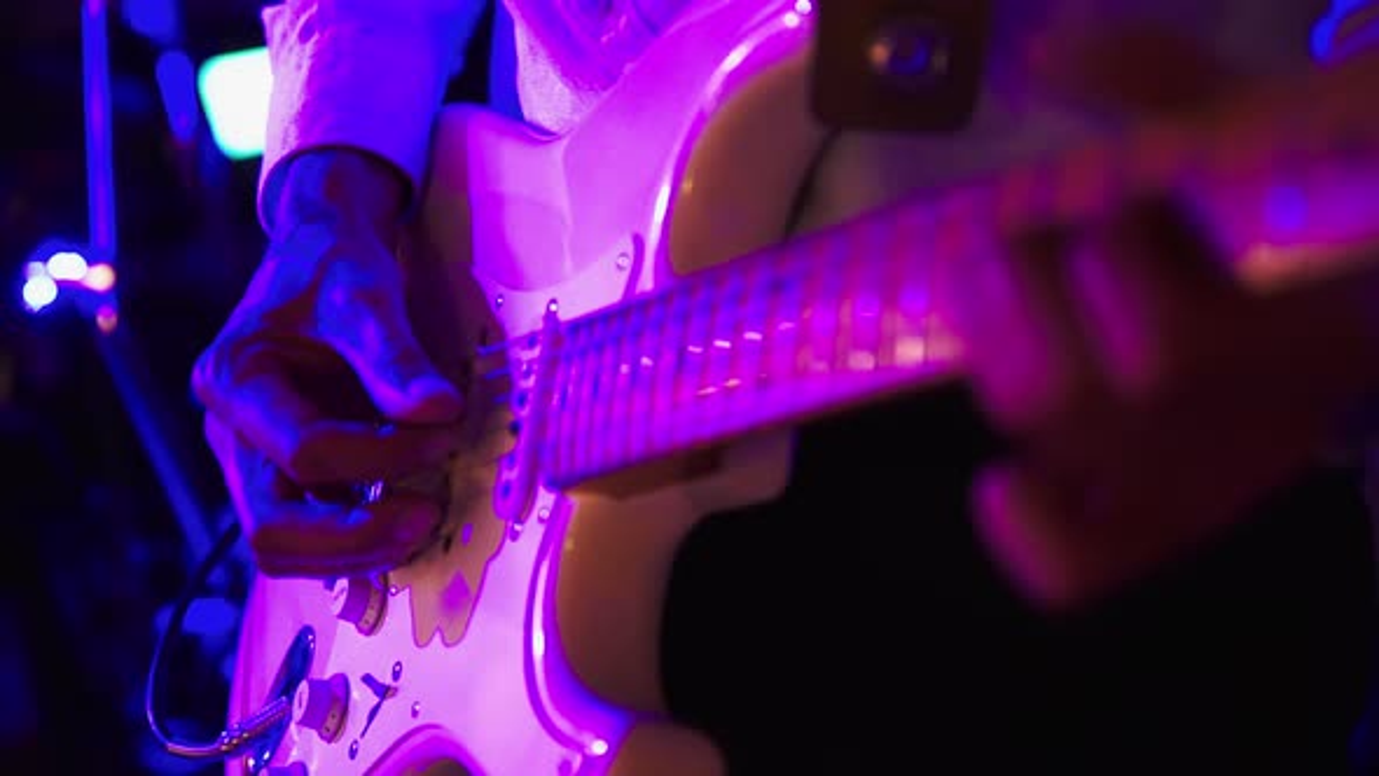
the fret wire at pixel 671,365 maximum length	0.053 meters.
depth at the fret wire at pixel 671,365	0.512 meters.
